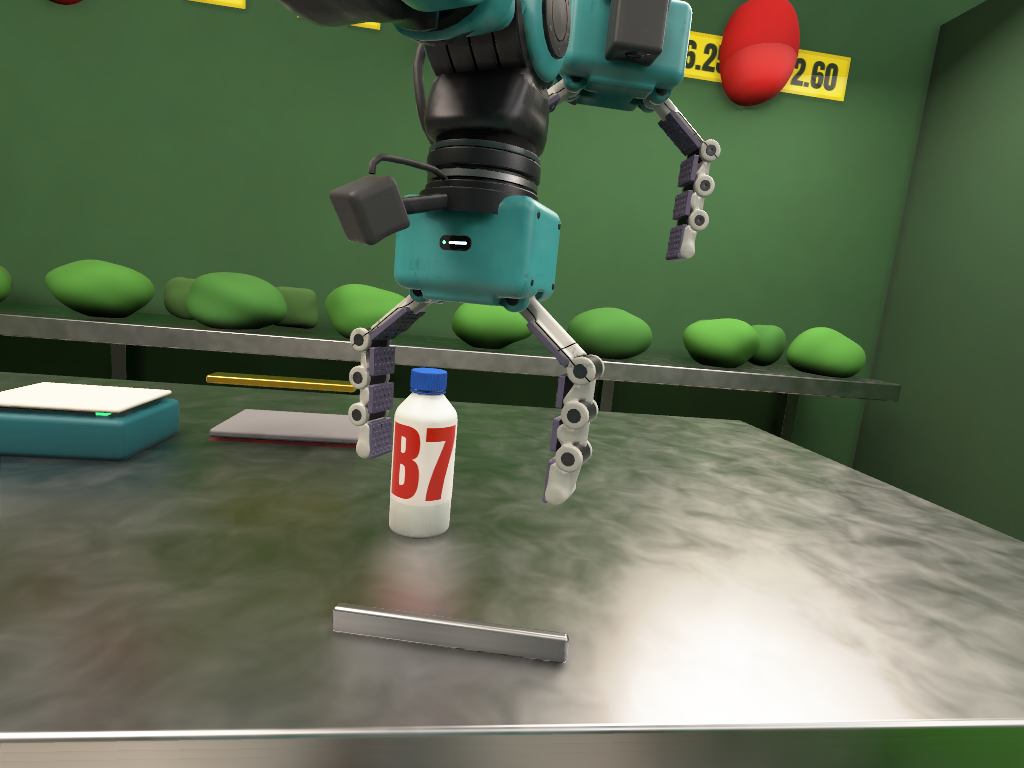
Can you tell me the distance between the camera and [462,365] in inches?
62.53

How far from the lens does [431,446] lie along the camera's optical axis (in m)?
0.45

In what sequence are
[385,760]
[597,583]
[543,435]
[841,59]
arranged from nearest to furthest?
[385,760] < [597,583] < [543,435] < [841,59]

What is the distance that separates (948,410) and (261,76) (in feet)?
9.03

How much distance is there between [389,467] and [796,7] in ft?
7.84

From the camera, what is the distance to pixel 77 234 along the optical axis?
183.2 centimetres

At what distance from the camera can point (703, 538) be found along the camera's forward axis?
52.3 centimetres

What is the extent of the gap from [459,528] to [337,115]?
1850 millimetres

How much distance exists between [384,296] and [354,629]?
138.8 cm

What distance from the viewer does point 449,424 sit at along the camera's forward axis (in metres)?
0.46

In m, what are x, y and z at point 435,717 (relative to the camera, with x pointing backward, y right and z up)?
(-0.271, -0.040, -0.174)

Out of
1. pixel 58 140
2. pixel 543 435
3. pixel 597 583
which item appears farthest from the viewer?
pixel 58 140

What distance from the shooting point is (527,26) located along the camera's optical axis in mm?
249

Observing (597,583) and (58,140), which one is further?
(58,140)

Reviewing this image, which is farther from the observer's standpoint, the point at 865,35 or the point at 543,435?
the point at 865,35

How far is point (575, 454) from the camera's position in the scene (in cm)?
27.6

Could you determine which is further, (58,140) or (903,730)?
(58,140)

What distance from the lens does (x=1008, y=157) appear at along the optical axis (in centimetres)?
176.9

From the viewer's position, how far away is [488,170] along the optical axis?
0.863 feet

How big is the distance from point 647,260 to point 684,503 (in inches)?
64.23

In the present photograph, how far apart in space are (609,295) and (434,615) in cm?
188.1

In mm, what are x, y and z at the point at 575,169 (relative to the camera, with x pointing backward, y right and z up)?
(-1991, 243, 822)

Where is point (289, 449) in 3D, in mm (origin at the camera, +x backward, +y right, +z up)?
(-683, -293, -86)
